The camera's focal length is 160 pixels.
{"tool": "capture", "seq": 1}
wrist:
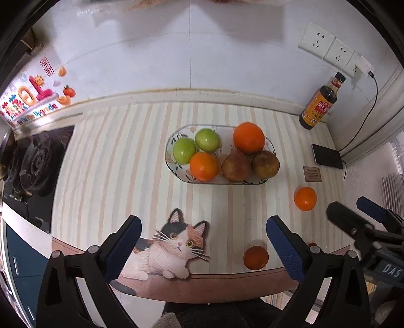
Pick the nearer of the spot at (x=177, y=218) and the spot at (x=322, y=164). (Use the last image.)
The spot at (x=177, y=218).

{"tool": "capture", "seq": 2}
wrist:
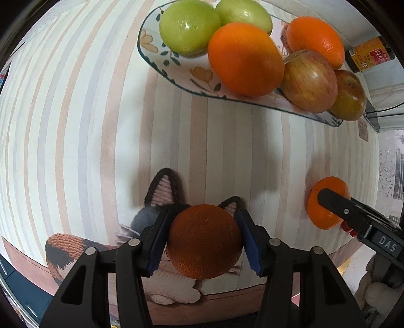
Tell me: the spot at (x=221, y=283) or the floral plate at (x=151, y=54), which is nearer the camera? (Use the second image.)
The floral plate at (x=151, y=54).

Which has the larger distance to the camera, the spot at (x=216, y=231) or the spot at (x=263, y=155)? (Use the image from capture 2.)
The spot at (x=263, y=155).

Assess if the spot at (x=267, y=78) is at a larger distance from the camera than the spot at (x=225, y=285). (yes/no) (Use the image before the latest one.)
Yes.

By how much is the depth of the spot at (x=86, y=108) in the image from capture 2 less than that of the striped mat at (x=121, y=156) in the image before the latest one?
273 millimeters.

